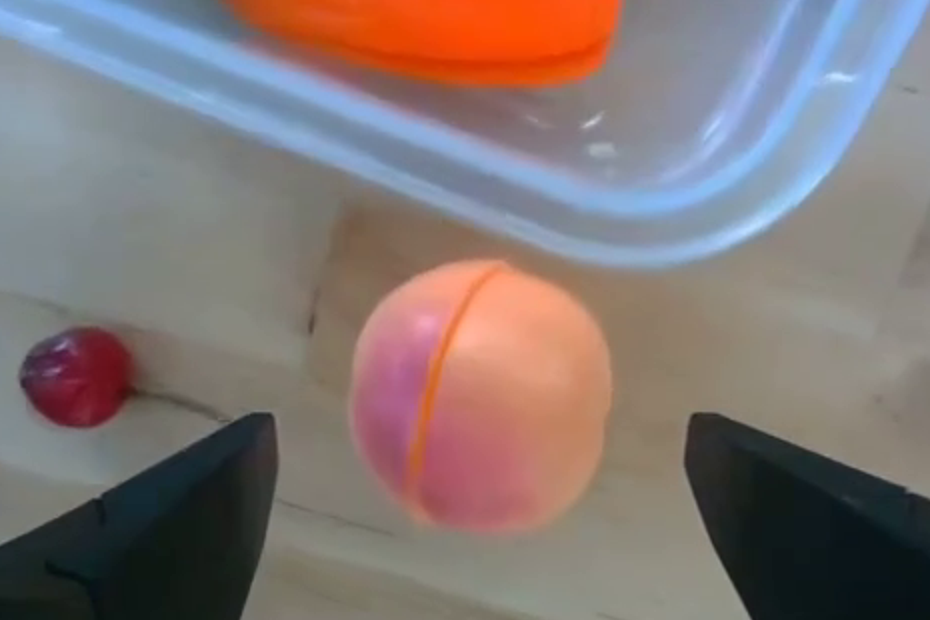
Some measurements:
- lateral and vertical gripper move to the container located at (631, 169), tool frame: right: 3.1 cm and up: 3.9 cm
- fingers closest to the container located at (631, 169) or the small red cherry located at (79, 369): container
